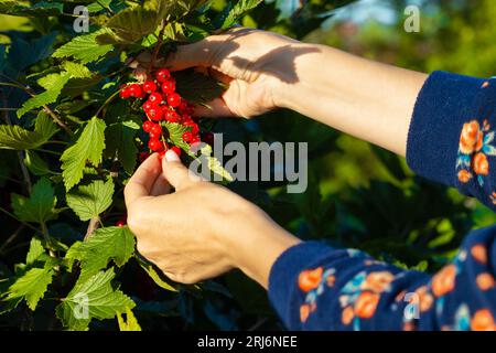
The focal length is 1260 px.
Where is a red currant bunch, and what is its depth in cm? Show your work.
Location: (163, 111)
Opposite edges: (144, 82), (180, 154)
Span in pixels = √((180 − 144)² + (154 − 82)²) = 80 px
Physical span ≈ 7.0 cm
Depth = focal length × physical span ÷ span in pixels = 1260 × 7.0 ÷ 80 = 110.2 cm
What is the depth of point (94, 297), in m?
1.101
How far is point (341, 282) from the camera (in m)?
0.940
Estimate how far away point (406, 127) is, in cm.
114.2
